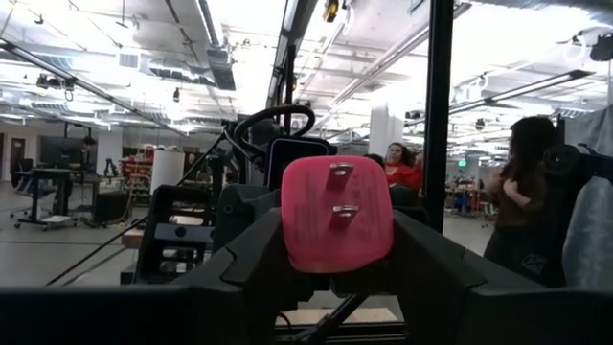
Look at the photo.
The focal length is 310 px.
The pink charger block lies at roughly 97 mm from the camera.
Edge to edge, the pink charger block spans 35 mm.
